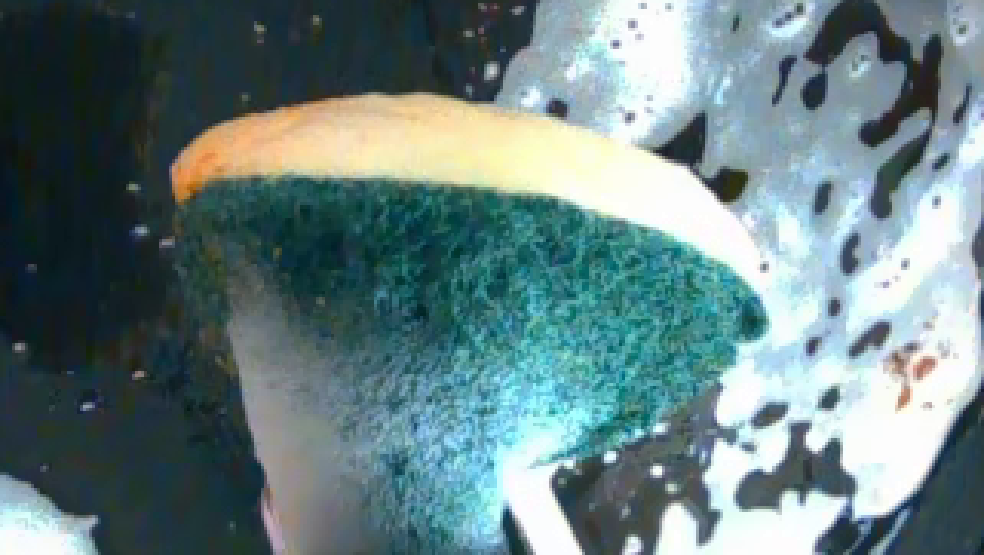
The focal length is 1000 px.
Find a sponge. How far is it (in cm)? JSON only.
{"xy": [467, 271], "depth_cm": 7.3}
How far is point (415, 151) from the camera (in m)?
0.077
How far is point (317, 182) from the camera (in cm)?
7.3
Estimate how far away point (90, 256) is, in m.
0.169
